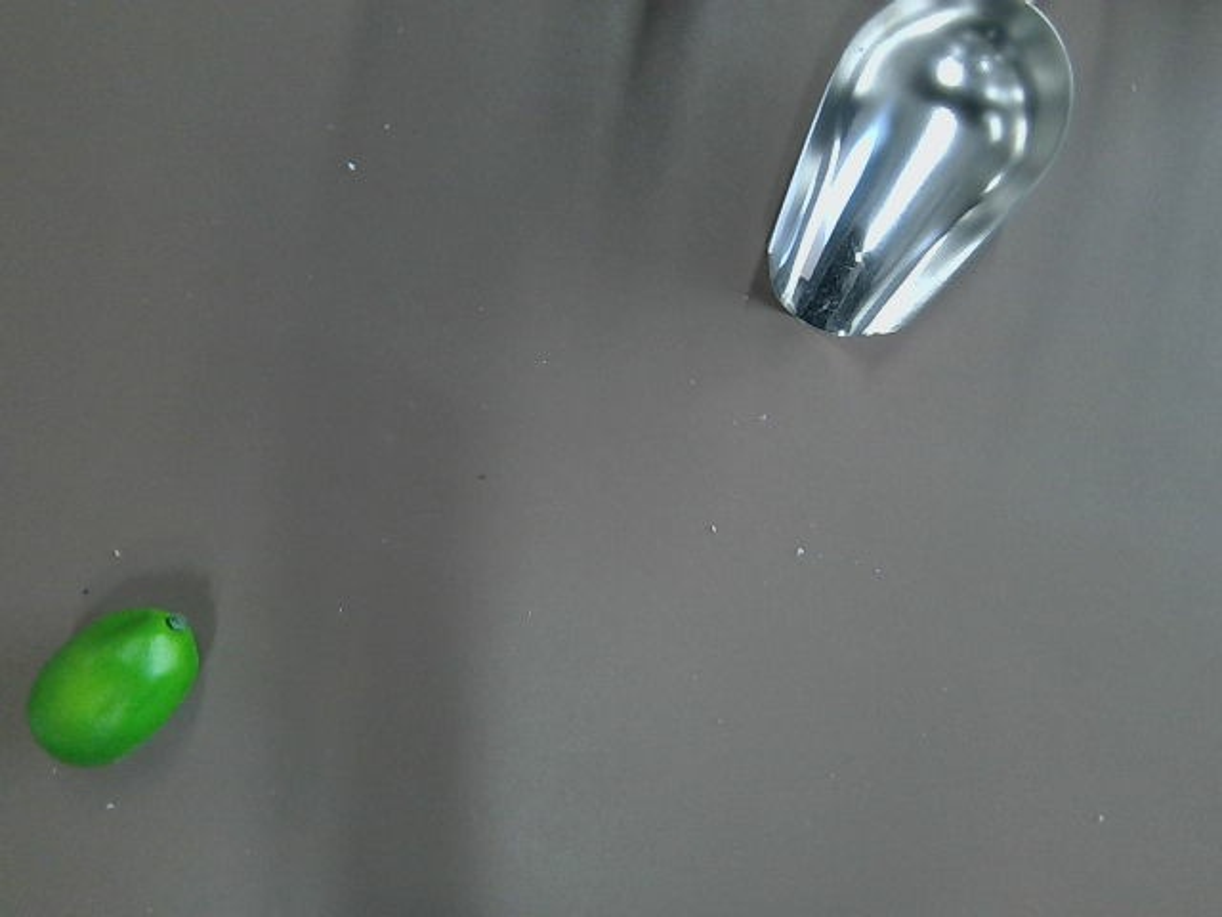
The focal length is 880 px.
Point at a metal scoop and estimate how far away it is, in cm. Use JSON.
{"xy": [940, 125], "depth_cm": 37.6}
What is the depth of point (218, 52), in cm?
38.0
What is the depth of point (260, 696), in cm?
39.0
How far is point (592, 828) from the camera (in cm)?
40.0
